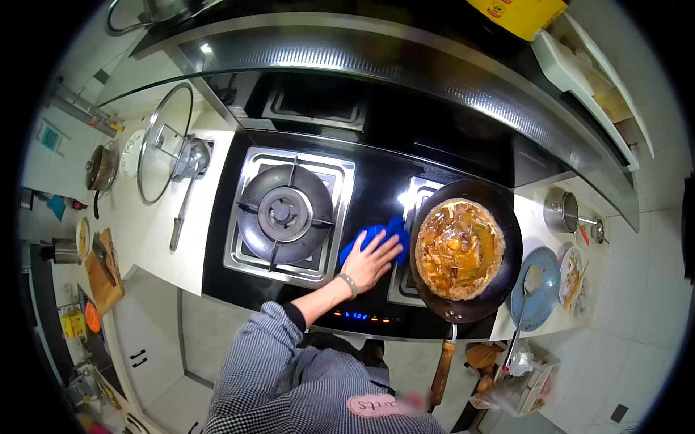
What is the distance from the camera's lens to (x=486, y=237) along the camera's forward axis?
51.3 cm

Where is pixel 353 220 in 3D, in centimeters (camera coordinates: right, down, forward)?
(-1.5, -2.1, 55.8)

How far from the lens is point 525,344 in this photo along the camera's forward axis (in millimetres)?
843

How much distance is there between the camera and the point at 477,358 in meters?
1.19

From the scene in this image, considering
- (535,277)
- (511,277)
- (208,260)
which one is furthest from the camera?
(535,277)

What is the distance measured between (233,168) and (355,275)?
0.50 m

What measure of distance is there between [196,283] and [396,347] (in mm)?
1237

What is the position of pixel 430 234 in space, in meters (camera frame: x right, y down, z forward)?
(0.164, 0.014, 0.499)

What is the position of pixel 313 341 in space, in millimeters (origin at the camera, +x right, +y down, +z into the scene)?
(-147, 356, 627)

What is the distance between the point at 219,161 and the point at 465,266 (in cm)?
72.0

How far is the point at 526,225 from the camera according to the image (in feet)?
2.00

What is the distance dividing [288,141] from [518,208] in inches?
29.56

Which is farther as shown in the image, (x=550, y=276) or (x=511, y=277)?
(x=550, y=276)

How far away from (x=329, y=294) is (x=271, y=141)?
44.5 centimetres

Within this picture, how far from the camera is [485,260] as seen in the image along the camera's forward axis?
50.9 centimetres

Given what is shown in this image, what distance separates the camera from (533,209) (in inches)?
24.17

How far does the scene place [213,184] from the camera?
0.52 meters

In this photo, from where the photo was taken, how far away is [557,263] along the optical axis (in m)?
0.55

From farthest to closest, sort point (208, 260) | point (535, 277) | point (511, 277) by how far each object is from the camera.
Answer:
point (535, 277)
point (208, 260)
point (511, 277)

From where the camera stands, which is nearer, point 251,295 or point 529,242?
point 251,295

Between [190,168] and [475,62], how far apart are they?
0.70m

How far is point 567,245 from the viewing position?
1.951ft
